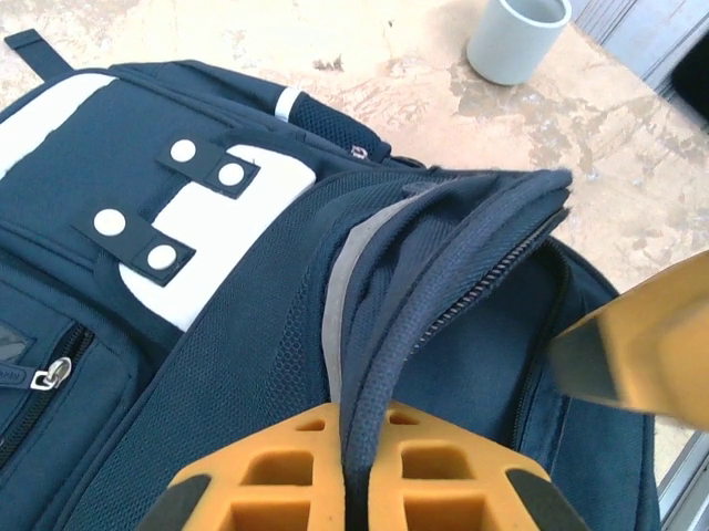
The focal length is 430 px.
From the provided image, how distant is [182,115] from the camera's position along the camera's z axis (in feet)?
0.862

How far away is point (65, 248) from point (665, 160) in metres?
0.531

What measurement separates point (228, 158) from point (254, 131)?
0.077 feet

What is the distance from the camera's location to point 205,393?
16.9cm

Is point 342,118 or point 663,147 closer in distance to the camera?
point 342,118

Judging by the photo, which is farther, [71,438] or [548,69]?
[548,69]

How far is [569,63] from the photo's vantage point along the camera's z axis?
48.3 cm

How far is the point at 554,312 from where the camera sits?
0.194 m

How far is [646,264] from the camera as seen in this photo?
0.379 meters

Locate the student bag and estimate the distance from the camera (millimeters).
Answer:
[222,333], 180 millimeters

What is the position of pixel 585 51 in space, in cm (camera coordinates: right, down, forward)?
(27.5, -24.7, 49.9)

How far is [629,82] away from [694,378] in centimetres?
54.3

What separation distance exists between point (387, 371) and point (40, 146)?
262mm

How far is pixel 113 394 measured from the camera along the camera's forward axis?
0.183 metres

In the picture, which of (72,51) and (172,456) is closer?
(172,456)

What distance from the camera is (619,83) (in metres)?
0.485

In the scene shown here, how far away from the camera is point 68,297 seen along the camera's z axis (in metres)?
0.206

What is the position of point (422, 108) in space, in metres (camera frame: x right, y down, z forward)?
(0.069, -0.147, 0.412)
